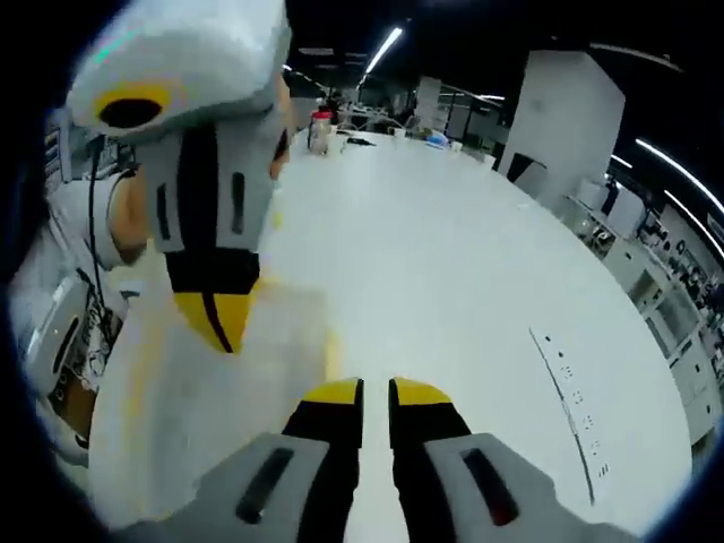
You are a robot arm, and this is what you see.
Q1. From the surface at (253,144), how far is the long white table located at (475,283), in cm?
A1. Best guess: 34 cm.

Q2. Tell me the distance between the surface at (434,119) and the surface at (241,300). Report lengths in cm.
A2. It comes to 732 cm.

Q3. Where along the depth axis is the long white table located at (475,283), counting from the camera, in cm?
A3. 34 cm from the camera.

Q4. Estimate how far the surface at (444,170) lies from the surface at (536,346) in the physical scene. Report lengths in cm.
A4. The distance is about 83 cm.

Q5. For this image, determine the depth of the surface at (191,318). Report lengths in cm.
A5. It's 10 cm away.

